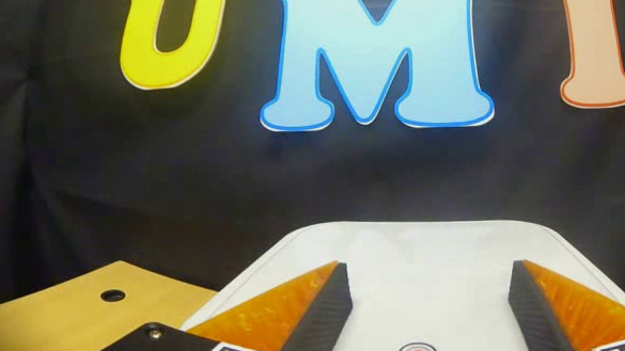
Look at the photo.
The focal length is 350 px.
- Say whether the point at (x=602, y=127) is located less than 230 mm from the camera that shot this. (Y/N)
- N
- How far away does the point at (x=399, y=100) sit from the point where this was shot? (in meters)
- 0.460 m
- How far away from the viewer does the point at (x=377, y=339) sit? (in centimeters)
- 13.3 cm
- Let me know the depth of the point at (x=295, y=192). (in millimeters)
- 537 mm
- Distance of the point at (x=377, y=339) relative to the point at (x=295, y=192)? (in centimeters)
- 41.0 cm
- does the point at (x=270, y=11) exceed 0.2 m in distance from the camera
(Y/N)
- Y
